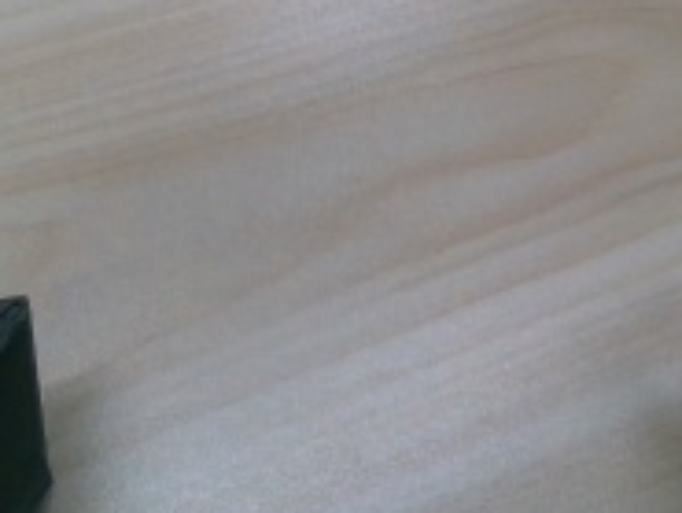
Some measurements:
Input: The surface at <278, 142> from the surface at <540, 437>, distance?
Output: My estimate is 3.1in.
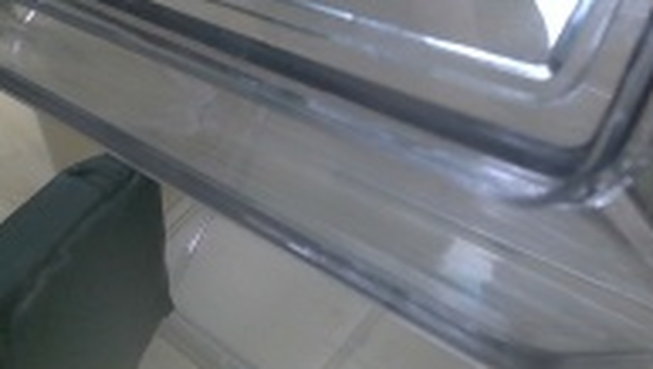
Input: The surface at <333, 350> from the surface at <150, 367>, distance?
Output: My estimate is 3.0in.
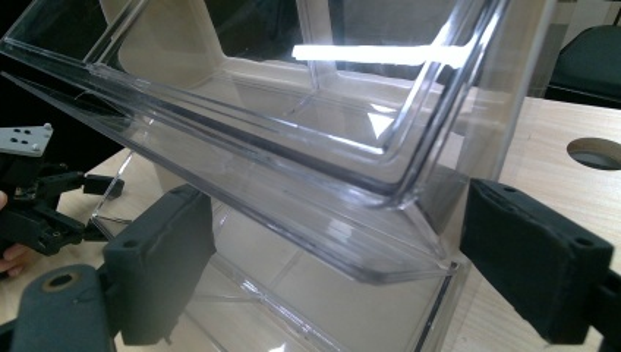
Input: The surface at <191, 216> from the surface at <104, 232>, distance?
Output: My estimate is 11.8in.
